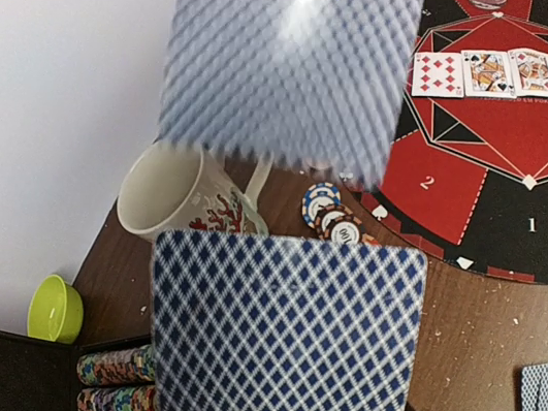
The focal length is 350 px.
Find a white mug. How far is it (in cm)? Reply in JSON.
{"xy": [173, 187], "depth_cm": 31.0}
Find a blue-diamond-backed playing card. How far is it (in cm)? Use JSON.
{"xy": [284, 335], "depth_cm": 6.7}
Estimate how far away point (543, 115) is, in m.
0.296
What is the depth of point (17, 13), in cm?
29.5
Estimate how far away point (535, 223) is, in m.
0.261
